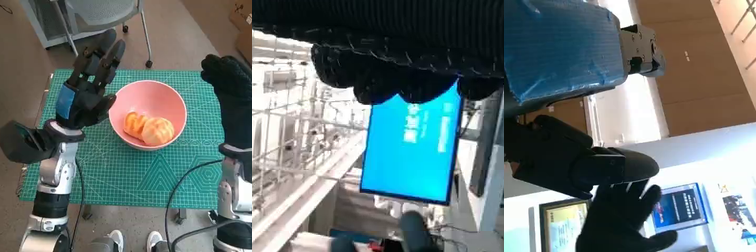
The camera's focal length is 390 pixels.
For this image, is point x=309, y=1 less than 3 centimetres away from the camera?
No.

Where along the depth axis is point x=494, y=53, counting from the camera? Use cm.
6.5 centimetres.

Depth estimate for point x=437, y=54, please. Use cm.
7.0 centimetres.

I want to know how far point x=393, y=14 is from the camera. Use cm.
6.8 centimetres.

How far away does point x=404, y=4 sit from the point where this was shot? Use cm.
6.7 centimetres.

Please tell me the depth of point x=421, y=37 as seen from the camera. Use cm.
6.9 centimetres.

Can you tell how far point x=450, y=58 is from the camera? Use cm.
7.0 centimetres.

